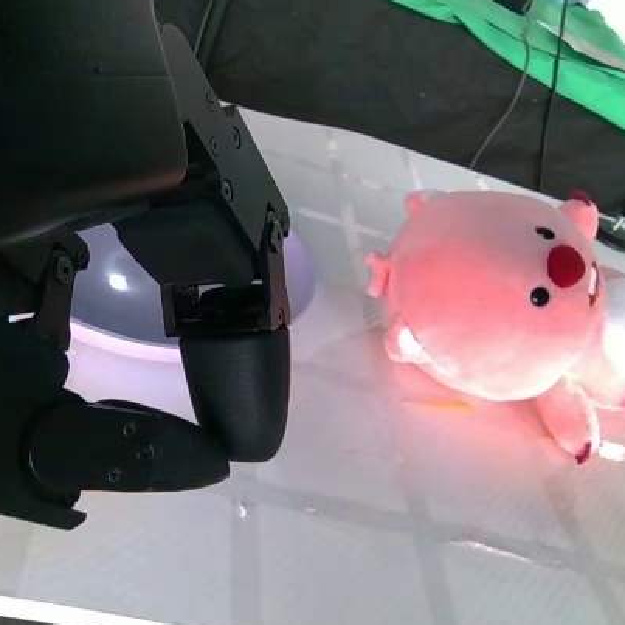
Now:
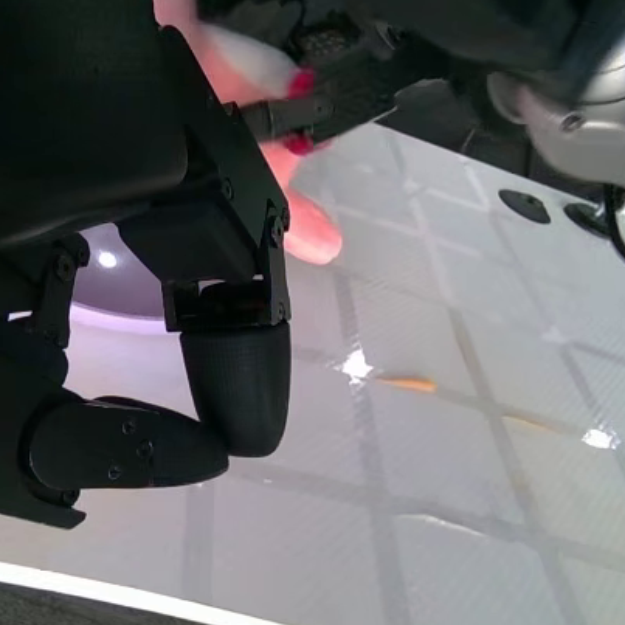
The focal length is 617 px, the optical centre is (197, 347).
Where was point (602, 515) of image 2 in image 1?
out of view
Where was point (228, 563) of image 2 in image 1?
[276, 598]
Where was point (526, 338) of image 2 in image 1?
hidden
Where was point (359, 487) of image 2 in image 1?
[401, 514]
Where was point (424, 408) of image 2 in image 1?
[460, 430]
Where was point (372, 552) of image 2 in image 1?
[420, 583]
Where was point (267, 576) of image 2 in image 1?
[316, 610]
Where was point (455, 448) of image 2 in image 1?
[494, 472]
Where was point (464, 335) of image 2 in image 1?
hidden
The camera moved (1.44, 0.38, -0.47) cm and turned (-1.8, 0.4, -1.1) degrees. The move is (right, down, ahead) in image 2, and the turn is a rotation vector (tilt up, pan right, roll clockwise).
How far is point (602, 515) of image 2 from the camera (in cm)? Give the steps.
Same point in image 1: out of view, so can't triangulate
Depth ≈ 33.5 cm
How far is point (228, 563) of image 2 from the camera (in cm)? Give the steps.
Same point in image 1: (276, 598)
Lens distortion: small
With the camera's turn undone = (276, 598) rotated by (1.8, -0.4, 1.1) degrees = (266, 577)
Disparity in x = 266 − 228 = 38 px
Pixels from centre = 266 − 197 = 69 px
Depth = (focal length × move right − pixels from centre × move ahead) ÷ disparity = (617 × 1.44 − 69 × (-0.47)) ÷ 38 = (888.48 − (-32.43)) ÷ 38 = 920.91 ÷ 38 = 24.2 cm
